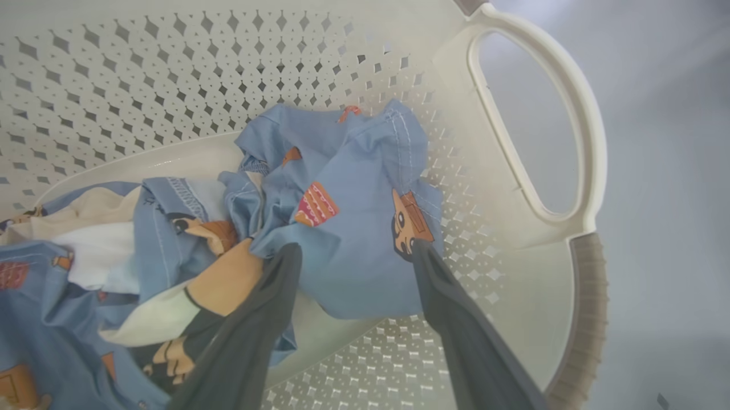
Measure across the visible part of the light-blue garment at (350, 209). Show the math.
Actual size ≈ 12.4 cm
Endpoints: (231, 214), (439, 207)
Size in pixels = sqrt((439 - 231)^2 + (214 - 207)^2) = 208 px
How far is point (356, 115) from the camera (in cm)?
16.1
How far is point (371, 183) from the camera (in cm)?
13.9
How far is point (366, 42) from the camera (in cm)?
16.3
